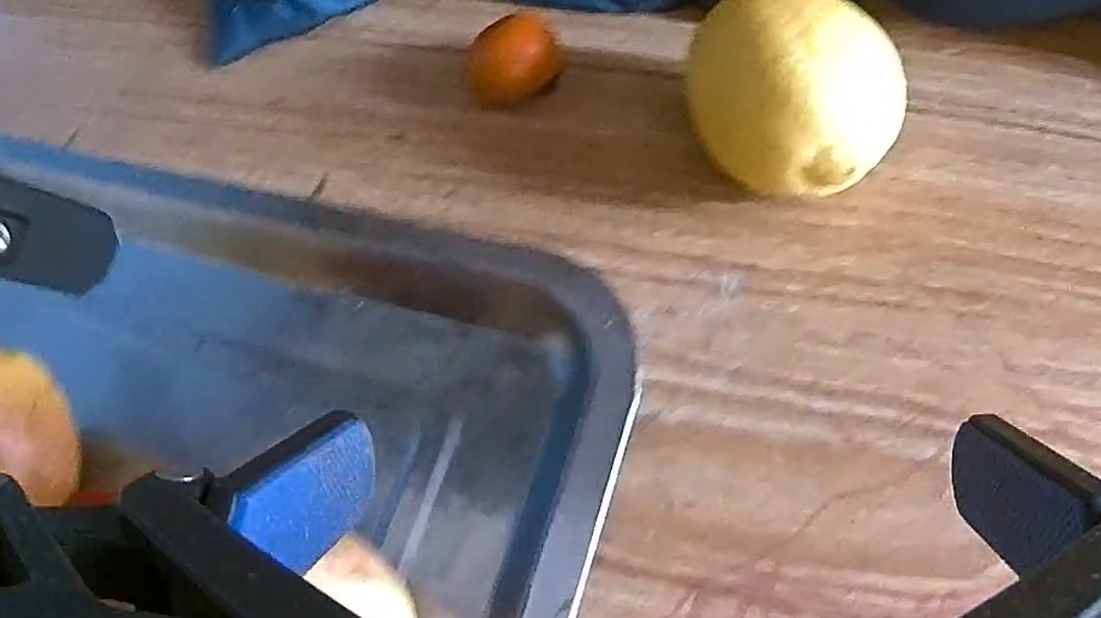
Comparing the small round tangerine and the lemon, the physically smaller object is the small round tangerine.
Moving the lemon over to the small round tangerine requires a horizontal shift in the frame to the left.
Moving the lemon over to the metal tray at (580, 328) requires a horizontal shift in the frame to the left.
In image terms, the vertical direction the small round tangerine must move to reach the metal tray at (580, 328) is down.
Vertical direction in the photo, the metal tray at (580, 328) to the lemon: up.
